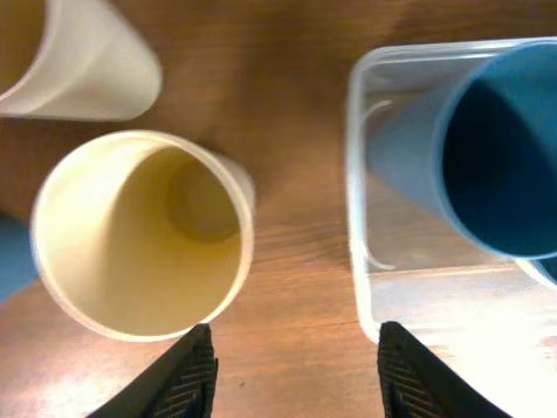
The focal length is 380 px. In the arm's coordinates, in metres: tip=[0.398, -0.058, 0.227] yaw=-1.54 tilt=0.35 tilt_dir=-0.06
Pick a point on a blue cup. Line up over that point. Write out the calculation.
Blue cup: at (511, 152)
Spot straight below the gripper: (291, 217)
Error right in the image ≈ 0.138 m
Error up in the image ≈ 0.054 m
Image right, in the arm's axes = (cos(yaw), sin(yaw)) = (cos(-1.54), sin(-1.54)) = (0.031, -1.000)
Image up, in the arm's axes = (-sin(yaw), cos(yaw)) = (1.000, 0.031)
Move = error right · image right + error up · image up = 0.138 · (0.031, -1.000) + 0.054 · (1.000, 0.031) = (0.058, -0.136) m
Goal = tip + move = (0.398, -0.058) + (0.058, -0.136) = (0.456, -0.194) m
Distance to move = √(0.058² + (-0.136)²) = 0.148 m
Lined up to begin with (within 0.02 m)? 0.148 ≥ 0.02, so no
